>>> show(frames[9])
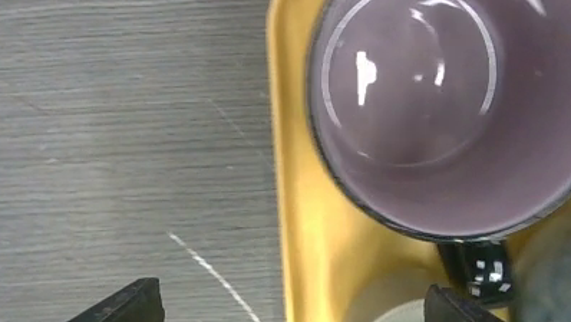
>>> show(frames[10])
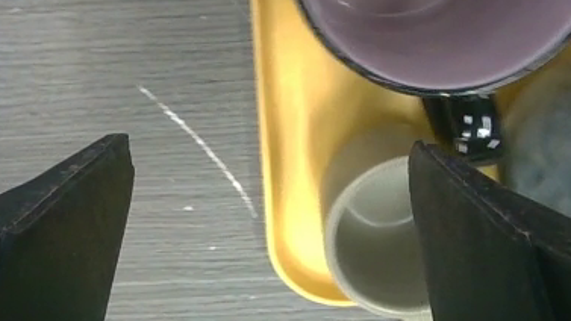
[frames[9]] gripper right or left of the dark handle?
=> Left.
